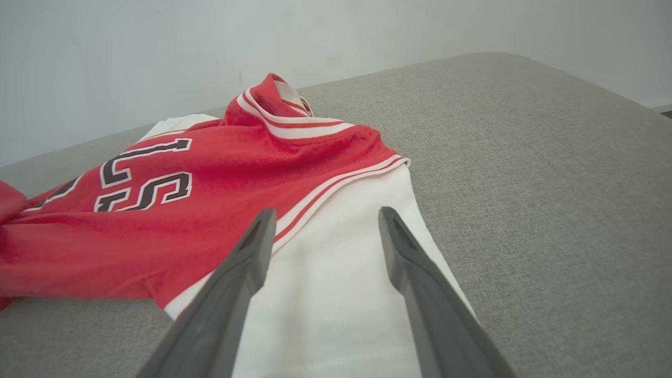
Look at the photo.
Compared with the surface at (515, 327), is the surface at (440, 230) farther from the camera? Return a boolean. True
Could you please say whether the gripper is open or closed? The gripper is open, with a clear gap between its two fingers.
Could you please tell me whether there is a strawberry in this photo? No, there isn't.
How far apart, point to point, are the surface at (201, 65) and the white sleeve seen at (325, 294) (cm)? Approx. 54.9cm
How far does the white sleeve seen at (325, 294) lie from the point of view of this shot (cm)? Approx. 13.4cm
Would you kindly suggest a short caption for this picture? Garment laid before a robot gripper
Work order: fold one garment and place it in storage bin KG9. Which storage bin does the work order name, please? The work order names storage bin KG9.
